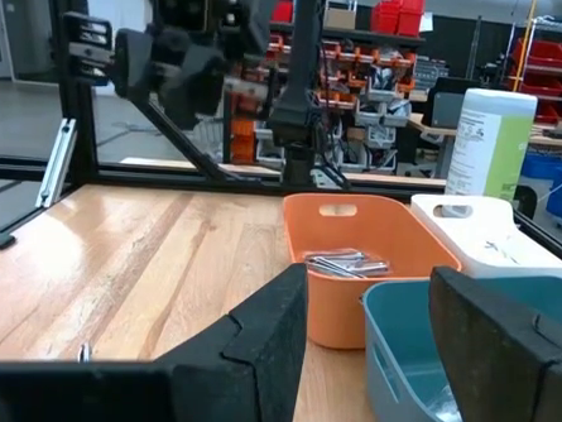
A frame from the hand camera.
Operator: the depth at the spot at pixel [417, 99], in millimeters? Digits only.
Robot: 2633
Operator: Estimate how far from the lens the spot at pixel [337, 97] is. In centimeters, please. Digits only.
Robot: 229.4
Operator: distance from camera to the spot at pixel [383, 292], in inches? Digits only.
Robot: 13.2
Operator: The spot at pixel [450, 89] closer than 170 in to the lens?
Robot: yes
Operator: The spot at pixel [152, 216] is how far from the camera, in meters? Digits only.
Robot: 0.614
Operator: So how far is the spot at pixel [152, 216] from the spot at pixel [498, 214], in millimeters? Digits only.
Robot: 481
